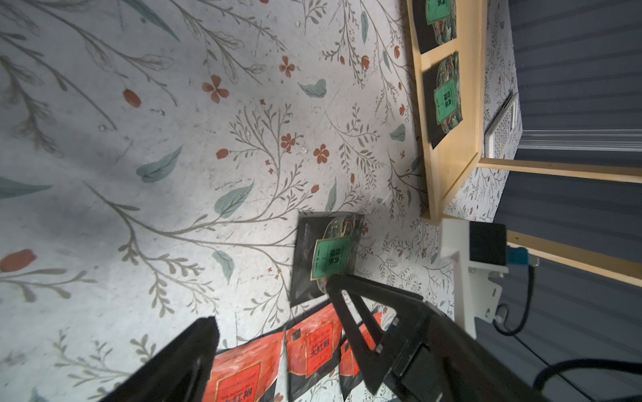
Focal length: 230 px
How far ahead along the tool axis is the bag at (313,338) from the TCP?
Measured along the approach axis, the fingertips are short of the bag at (313,338) by 8.5 centimetres.
